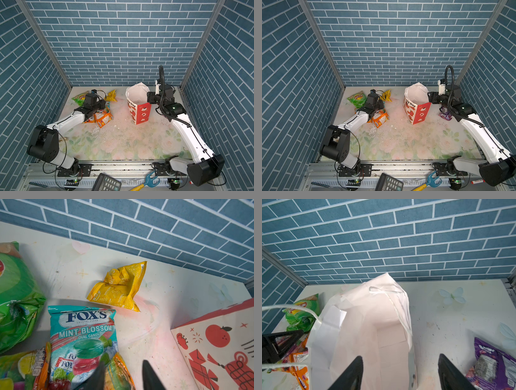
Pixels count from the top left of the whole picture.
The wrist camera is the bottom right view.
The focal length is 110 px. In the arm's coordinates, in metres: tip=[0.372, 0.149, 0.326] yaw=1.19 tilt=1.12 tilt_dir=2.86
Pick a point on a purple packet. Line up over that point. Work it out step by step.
Purple packet: pixel (491, 361)
Where the gripper would land: (417, 378)
Gap right in the image: about 0.205 m
Gap up in the image: about 0.031 m
Image right, in the arm's axes = (cos(yaw), sin(yaw)) = (cos(1.19), sin(1.19)) = (0.372, 0.928)
Image up, in the arm's axes = (-sin(yaw), cos(yaw)) = (-0.928, 0.372)
Move = gap right * image right + gap up * image up = 0.205 * (0.372, 0.928) + 0.031 * (-0.928, 0.372) = (0.047, 0.202) m
Target = tip + move = (0.372, 0.149) + (0.047, 0.202) = (0.419, 0.351) m
Length of the move = sqrt(0.047^2 + 0.202^2) = 0.207 m
Lined up before moving (within 0.02 m)? 0.207 >= 0.02, so no
